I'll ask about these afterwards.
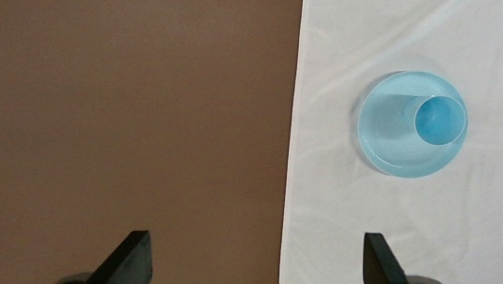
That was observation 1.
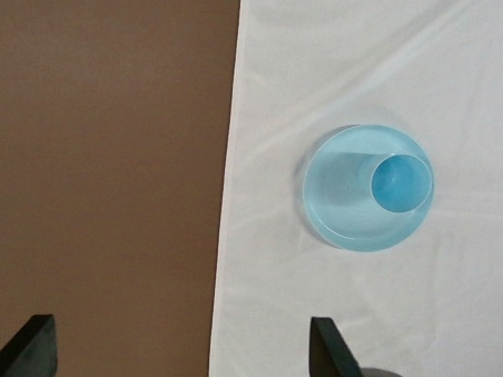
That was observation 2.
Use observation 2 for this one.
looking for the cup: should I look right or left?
Right.
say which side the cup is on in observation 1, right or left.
Right.
